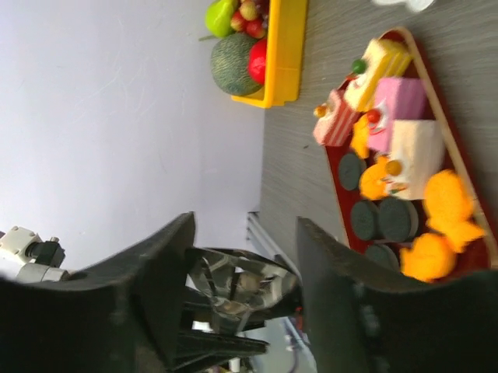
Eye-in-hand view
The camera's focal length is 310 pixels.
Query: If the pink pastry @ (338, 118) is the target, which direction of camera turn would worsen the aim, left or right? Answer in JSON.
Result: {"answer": "left"}
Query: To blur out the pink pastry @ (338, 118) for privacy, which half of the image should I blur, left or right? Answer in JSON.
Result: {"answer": "right"}
